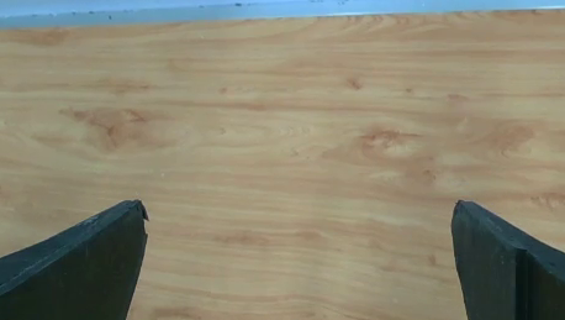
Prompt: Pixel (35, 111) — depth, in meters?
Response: 0.683 meters

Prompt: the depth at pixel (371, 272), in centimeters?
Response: 45.5 centimeters

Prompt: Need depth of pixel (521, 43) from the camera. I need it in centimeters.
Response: 49.2 centimeters

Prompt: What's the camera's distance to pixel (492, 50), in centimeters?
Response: 50.0 centimeters

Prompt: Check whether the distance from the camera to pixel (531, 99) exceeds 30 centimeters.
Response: Yes

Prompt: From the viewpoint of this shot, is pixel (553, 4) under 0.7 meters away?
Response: Yes

